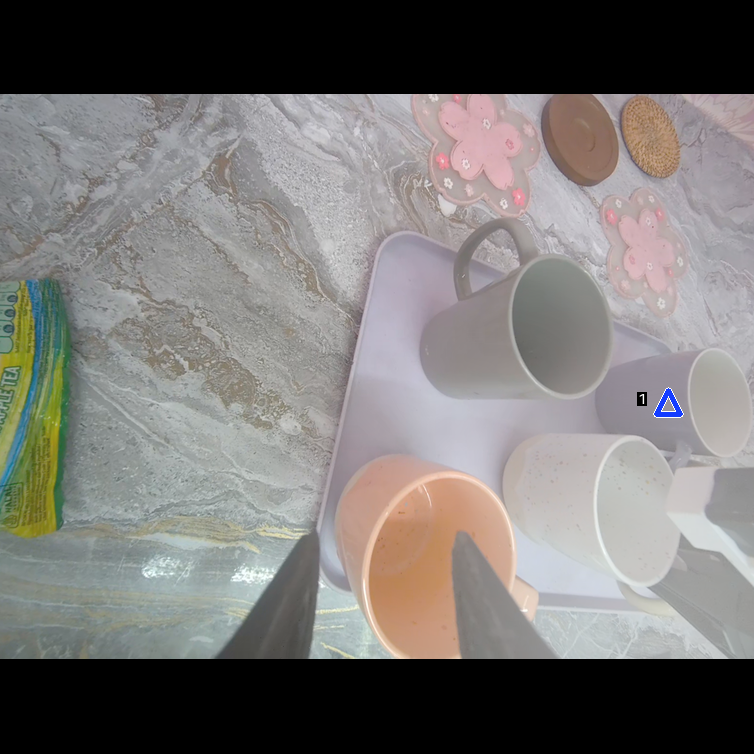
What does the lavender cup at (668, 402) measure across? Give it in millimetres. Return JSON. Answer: {"estimate_mm": 81}
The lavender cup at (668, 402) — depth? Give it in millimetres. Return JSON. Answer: {"estimate_mm": 276}
